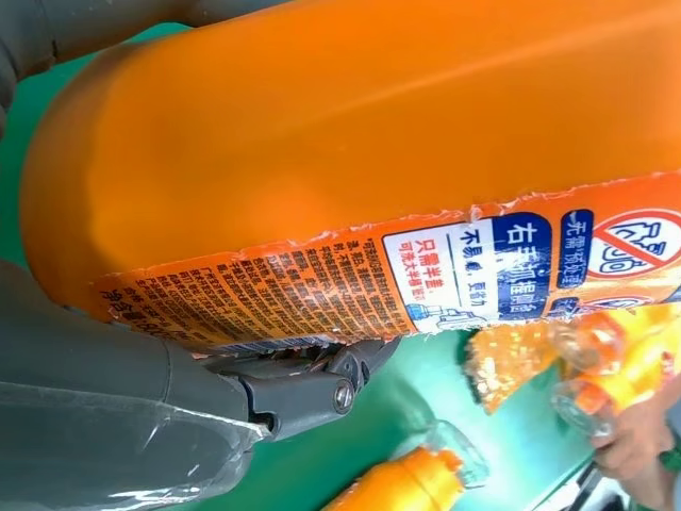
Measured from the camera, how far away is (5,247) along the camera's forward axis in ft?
0.62

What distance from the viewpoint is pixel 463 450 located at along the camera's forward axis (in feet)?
1.35

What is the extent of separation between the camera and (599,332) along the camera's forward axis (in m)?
0.41

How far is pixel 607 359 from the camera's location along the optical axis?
0.41m

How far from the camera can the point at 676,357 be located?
520mm

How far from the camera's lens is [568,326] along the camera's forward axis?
435 mm

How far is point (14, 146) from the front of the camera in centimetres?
17.9
